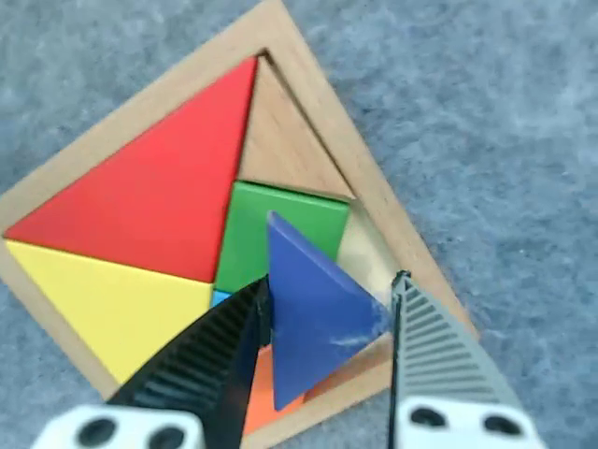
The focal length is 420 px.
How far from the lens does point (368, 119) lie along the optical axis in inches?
4.96

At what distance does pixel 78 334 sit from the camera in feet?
0.457

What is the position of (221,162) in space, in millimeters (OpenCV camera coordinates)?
(-23, -18, 123)

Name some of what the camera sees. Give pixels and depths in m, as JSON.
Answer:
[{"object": "tray", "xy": [308, 84], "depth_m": 0.118}]

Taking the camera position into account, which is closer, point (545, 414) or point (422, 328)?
point (422, 328)

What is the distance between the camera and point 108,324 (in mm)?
136

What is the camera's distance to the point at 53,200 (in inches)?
5.05

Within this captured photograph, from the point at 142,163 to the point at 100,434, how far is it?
0.248 ft

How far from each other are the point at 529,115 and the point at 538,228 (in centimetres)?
3.5

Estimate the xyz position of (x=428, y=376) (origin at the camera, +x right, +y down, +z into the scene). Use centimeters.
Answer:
(2.6, 3.1, 8.6)

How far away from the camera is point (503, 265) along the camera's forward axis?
0.442 feet

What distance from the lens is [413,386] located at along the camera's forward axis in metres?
0.083

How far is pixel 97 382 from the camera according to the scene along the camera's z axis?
143mm

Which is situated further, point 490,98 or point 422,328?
point 490,98

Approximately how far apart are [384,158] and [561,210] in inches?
2.20

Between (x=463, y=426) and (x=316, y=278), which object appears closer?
(x=463, y=426)

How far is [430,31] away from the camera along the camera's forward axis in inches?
4.66

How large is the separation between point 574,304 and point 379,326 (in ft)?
0.224
